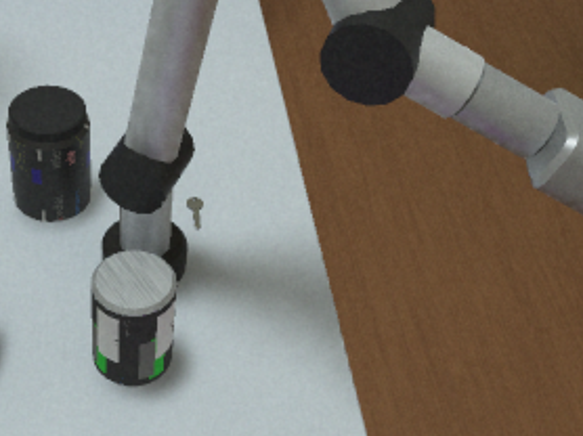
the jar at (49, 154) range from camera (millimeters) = 940
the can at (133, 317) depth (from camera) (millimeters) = 809
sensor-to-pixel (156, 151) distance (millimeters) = 846
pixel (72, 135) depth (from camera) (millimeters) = 943
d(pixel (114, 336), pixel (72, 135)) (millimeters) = 224
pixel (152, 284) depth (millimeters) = 829
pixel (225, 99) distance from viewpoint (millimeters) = 1196
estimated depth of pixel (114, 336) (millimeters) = 831
